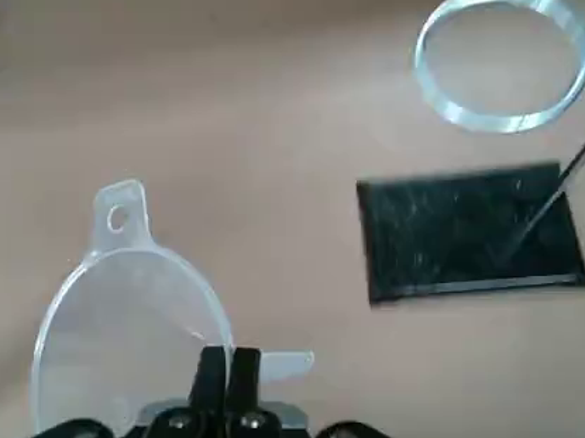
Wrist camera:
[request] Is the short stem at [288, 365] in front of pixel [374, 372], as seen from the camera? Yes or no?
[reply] yes
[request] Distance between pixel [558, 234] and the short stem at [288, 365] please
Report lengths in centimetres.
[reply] ~36.9 centimetres
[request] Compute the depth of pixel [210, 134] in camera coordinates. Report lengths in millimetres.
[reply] It's 628 millimetres away.
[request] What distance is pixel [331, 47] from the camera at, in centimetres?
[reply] 64.4 centimetres.
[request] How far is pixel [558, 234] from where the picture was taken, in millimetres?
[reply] About 542 millimetres from the camera.
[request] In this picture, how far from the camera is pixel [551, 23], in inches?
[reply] The depth is 24.4 inches.
